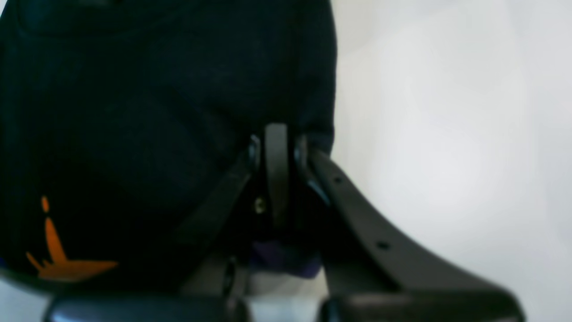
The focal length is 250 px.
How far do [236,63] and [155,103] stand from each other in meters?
0.055

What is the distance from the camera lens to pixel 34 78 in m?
0.152

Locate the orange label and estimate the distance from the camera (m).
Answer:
(58, 255), 0.134 m

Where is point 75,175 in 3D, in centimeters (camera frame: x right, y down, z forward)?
(-12.2, 0.8, 14.1)

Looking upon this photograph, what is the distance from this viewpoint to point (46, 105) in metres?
0.149

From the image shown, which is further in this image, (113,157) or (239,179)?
(113,157)

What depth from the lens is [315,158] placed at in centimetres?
9.8

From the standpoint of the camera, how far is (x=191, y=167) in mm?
140

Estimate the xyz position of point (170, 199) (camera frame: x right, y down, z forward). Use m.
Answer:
(-0.065, 0.021, 0.136)

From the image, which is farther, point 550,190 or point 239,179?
point 550,190

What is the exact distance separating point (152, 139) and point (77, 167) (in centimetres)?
4.6

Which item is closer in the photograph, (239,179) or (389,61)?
(239,179)

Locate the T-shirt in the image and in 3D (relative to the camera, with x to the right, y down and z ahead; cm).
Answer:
(135, 111), at (-9.2, -3.0, 14.7)

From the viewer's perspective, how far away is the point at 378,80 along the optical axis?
158mm

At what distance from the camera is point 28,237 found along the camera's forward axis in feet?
0.443

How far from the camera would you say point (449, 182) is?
143mm

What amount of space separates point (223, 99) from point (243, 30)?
0.155 ft

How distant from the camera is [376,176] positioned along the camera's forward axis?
0.145 metres

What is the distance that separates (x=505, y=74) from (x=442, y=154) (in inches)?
2.82
